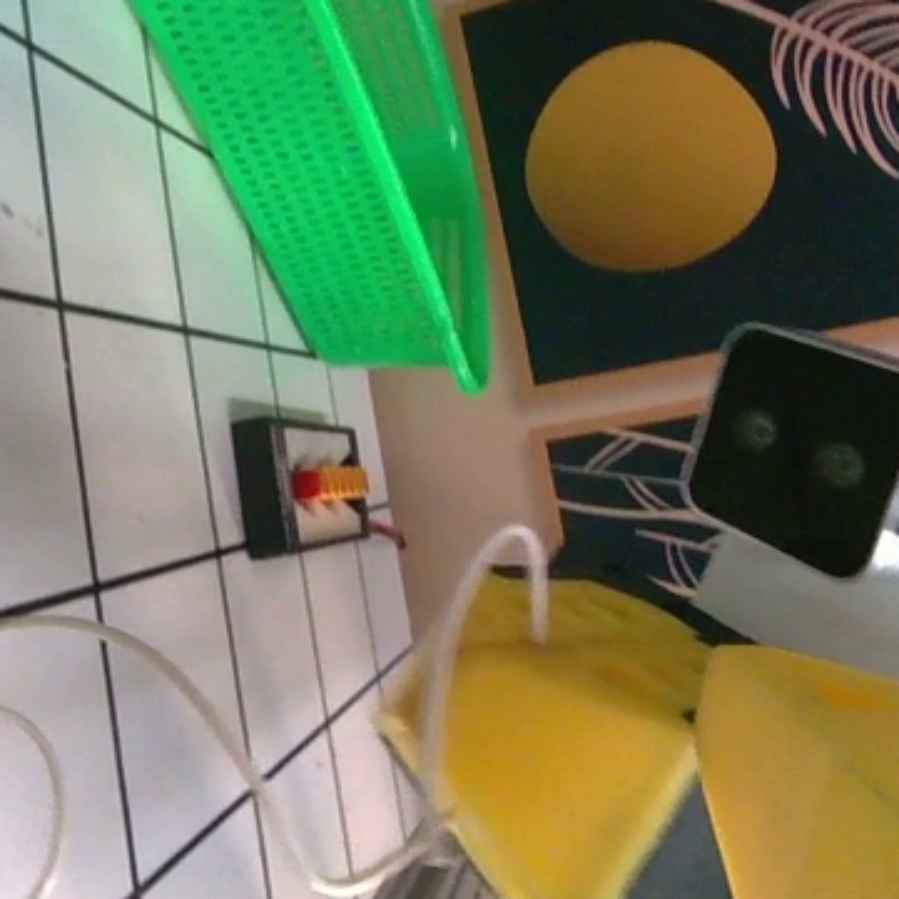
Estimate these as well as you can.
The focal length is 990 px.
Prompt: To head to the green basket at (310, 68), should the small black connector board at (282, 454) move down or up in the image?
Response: Up

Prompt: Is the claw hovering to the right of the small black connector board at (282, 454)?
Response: Yes

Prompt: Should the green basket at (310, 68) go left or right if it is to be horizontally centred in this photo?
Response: Right

